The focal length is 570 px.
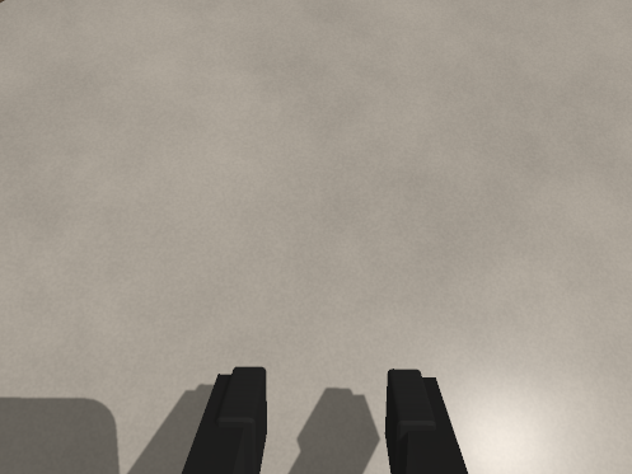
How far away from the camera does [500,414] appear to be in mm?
131

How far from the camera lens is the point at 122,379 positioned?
0.129 meters

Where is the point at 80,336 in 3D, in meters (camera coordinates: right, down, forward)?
(-0.053, 0.022, 0.132)

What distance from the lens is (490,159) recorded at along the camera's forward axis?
15.6cm

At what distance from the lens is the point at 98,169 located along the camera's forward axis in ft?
0.483

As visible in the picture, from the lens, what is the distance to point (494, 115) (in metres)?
0.161

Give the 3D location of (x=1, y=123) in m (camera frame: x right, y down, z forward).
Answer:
(-0.083, -0.030, 0.150)

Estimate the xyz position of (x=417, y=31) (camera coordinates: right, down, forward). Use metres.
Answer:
(0.031, -0.063, 0.171)

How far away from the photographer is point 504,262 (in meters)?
0.145

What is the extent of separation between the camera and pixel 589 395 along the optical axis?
134 mm

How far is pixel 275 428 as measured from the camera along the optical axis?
0.417 feet

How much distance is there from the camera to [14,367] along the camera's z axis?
0.128 m
